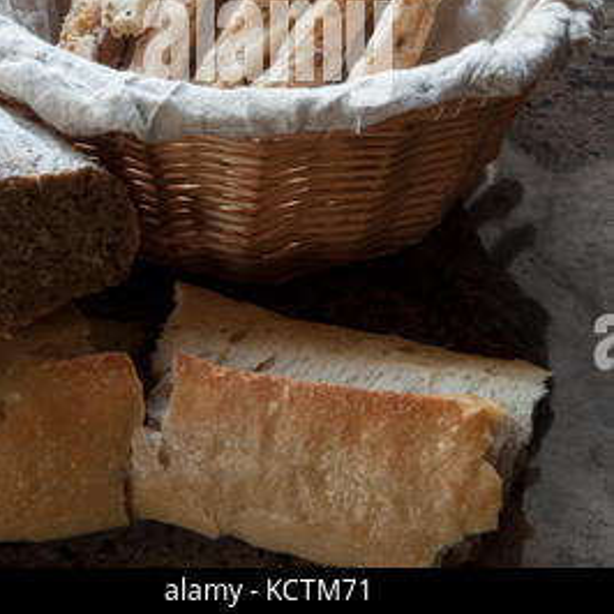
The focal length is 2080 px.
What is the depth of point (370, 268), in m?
0.808
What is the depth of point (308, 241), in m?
0.788
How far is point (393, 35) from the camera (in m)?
0.790
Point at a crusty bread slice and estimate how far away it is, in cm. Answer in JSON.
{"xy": [326, 437], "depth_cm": 70.1}
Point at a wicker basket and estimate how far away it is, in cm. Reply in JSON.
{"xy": [301, 190], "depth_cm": 76.1}
